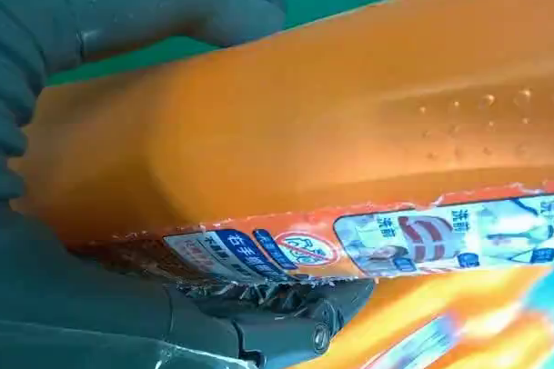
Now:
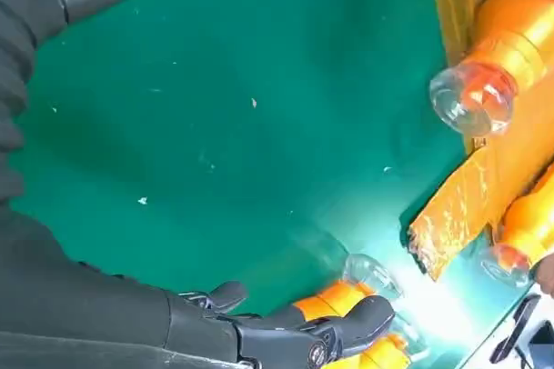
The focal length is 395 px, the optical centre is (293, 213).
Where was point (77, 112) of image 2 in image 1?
out of view
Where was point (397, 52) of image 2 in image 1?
out of view
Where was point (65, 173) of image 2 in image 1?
out of view
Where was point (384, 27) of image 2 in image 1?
out of view
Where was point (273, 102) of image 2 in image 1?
out of view
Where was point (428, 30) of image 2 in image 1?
out of view
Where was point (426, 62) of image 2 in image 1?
out of view
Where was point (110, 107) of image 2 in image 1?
out of view
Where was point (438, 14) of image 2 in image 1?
out of view
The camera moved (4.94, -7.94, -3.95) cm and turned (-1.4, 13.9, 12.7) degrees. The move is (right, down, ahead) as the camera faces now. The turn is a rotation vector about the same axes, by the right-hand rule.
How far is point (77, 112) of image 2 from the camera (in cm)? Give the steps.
Match in image 1: out of view, so can't triangulate
Estimated depth ≈ 17.7 cm
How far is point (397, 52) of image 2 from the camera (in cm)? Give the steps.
Match in image 1: out of view, so can't triangulate
Estimated depth ≈ 27.6 cm
